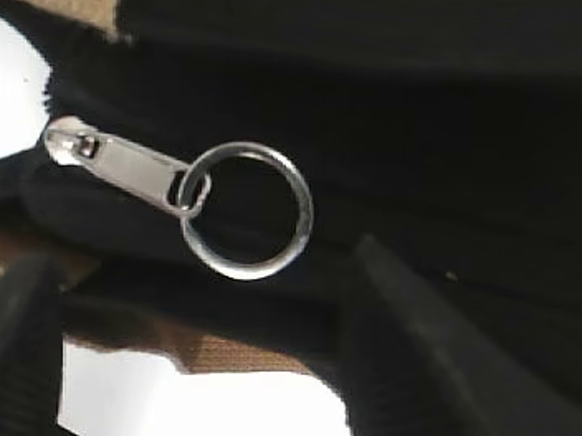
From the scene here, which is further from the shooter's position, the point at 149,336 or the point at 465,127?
the point at 149,336

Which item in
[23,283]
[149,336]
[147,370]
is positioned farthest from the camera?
[147,370]

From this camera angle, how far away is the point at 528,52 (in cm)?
14.3

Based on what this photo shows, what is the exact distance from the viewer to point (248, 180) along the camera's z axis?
15.3 centimetres

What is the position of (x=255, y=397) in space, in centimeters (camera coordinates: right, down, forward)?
(-1.7, 8.1, 38.0)

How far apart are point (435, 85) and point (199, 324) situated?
64 millimetres

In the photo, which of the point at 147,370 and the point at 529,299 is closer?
the point at 529,299

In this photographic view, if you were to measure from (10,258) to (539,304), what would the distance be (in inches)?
4.06

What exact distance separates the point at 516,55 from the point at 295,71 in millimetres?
40

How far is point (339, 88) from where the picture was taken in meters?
0.155

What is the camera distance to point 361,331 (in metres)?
0.111

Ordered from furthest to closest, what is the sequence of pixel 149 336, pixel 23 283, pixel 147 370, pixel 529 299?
pixel 147 370 → pixel 149 336 → pixel 529 299 → pixel 23 283

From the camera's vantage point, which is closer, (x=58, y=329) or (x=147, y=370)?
(x=58, y=329)

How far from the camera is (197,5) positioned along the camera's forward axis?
15.8 centimetres

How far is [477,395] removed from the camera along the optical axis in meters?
0.084

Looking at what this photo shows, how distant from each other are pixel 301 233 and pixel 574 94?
53mm

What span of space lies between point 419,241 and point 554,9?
0.050 metres

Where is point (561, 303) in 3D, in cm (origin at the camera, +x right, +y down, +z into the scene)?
(4.6, 1.4, 14.7)

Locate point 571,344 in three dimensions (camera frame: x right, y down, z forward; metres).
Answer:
(0.047, 0.021, 0.146)

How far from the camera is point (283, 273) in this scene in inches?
6.02

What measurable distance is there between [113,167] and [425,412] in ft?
0.287

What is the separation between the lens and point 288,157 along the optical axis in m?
0.153

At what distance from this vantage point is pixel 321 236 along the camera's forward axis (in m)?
0.150
